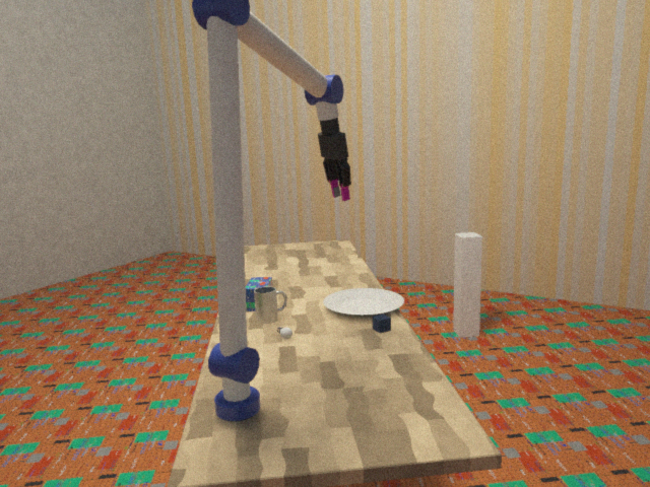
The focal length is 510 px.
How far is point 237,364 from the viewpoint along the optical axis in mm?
990

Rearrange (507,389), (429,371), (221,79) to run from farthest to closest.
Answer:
1. (507,389)
2. (429,371)
3. (221,79)

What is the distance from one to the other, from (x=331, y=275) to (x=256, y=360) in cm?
98.6

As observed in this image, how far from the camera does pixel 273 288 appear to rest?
1.559m

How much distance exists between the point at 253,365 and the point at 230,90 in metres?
0.535

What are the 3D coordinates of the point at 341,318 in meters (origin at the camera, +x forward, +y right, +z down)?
(1.549, 0.051, 0.226)

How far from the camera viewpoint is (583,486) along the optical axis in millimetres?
1692

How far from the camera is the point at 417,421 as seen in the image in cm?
99.2

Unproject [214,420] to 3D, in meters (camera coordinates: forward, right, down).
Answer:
(1.025, -0.221, 0.355)

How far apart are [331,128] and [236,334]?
0.597m

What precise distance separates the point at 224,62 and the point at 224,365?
0.573m

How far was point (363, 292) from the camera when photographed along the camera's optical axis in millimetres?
1735

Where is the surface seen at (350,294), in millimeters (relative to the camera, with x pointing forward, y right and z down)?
(1724, 87, 173)

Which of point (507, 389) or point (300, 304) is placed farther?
point (507, 389)

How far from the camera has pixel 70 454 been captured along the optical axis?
1.980 metres

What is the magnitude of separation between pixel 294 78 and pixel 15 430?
196.6 centimetres

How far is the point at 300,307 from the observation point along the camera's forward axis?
1.653 m

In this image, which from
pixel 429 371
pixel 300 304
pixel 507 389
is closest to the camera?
pixel 429 371

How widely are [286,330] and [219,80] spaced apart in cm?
71.6

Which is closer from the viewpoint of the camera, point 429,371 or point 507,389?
point 429,371

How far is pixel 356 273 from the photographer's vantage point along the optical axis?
201.7cm

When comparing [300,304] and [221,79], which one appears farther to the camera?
[300,304]

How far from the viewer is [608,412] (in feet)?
6.923
